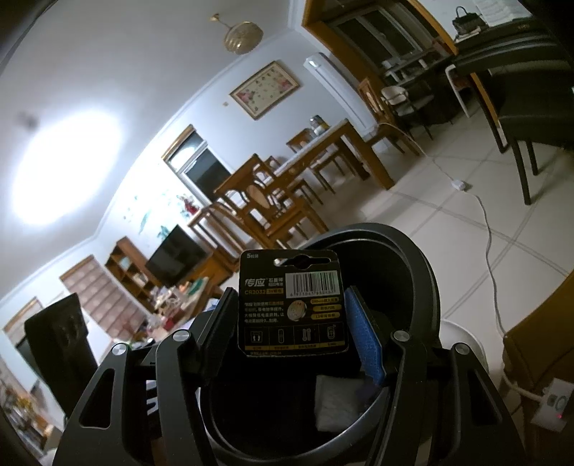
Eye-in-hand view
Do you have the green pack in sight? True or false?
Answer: False
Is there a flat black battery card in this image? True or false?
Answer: True
